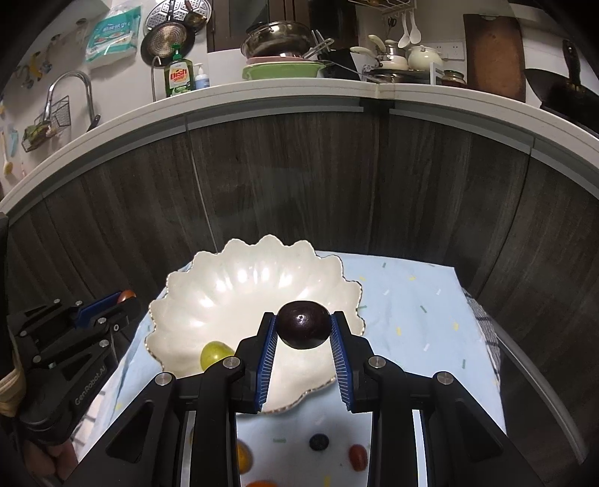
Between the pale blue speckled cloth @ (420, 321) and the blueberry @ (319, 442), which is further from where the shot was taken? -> the pale blue speckled cloth
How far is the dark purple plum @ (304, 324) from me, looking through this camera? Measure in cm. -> 10.5 cm
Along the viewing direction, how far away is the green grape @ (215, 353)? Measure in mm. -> 232 mm
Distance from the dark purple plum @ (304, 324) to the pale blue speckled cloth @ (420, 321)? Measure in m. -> 0.276 m
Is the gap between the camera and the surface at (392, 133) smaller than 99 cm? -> yes
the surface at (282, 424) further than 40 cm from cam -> no
